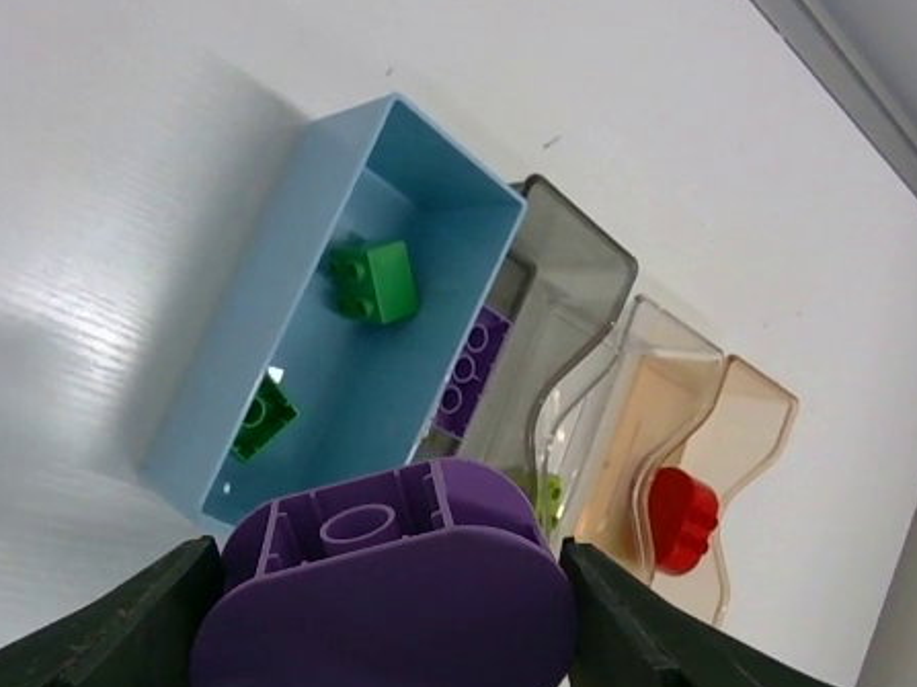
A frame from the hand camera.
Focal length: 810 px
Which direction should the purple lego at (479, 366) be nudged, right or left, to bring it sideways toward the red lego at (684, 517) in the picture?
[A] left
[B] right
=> [B]
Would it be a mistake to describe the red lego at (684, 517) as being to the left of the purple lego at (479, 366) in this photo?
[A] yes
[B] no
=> [A]
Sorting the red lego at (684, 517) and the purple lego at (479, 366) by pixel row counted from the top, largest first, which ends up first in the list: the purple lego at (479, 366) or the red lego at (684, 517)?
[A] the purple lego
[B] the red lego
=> [B]
